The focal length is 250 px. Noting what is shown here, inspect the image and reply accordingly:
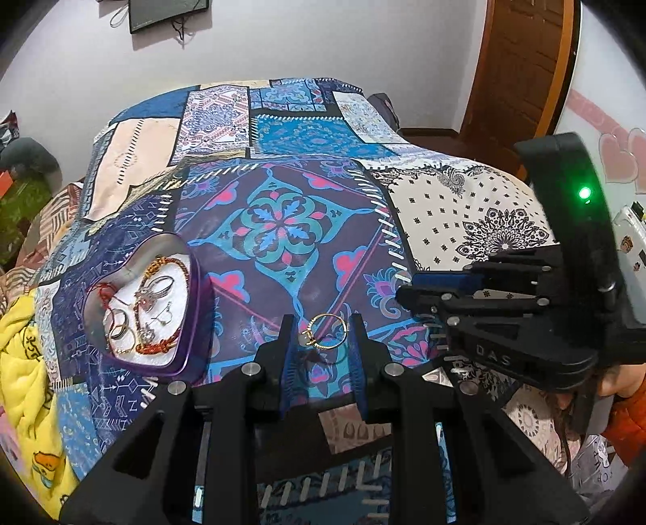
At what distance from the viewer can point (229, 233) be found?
0.190 meters

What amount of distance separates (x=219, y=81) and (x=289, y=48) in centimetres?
40.8

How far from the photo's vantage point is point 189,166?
0.251m

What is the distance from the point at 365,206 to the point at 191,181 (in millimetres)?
184

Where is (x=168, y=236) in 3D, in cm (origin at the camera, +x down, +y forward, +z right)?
(-1.7, 15.0, -11.0)

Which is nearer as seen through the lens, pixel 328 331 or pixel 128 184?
pixel 328 331

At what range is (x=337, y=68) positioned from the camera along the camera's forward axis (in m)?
1.134

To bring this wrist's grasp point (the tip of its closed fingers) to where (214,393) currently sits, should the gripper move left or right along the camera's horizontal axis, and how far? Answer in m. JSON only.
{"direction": "left", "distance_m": 0.036}

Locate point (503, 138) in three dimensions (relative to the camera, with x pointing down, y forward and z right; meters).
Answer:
(-0.908, 1.321, 1.339)

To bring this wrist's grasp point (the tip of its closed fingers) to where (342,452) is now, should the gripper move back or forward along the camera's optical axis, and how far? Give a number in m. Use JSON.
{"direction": "back", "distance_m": 0.027}

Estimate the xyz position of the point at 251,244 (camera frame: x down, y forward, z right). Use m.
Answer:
(-0.012, 0.189, -0.057)

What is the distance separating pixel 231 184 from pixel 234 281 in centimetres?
10.3

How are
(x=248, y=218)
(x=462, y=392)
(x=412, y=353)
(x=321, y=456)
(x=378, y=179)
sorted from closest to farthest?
(x=462, y=392) < (x=321, y=456) < (x=412, y=353) < (x=248, y=218) < (x=378, y=179)

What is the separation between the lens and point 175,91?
474mm

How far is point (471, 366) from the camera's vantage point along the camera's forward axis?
13.4 centimetres

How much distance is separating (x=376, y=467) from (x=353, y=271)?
137 mm

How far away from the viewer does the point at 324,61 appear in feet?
3.536

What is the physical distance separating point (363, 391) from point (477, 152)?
2.192 meters

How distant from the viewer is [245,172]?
0.234 metres

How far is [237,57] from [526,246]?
1.397 metres

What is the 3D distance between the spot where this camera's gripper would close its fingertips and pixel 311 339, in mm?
26

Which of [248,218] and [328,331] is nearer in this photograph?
[328,331]

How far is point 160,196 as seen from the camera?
21.2 centimetres

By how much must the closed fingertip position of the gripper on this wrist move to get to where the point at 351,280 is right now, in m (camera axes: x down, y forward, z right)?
(-0.019, 0.052, 0.020)

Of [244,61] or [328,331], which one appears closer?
[328,331]

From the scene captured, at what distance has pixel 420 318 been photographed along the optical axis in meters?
0.168

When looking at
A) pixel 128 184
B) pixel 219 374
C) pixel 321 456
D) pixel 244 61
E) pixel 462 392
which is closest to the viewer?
pixel 462 392
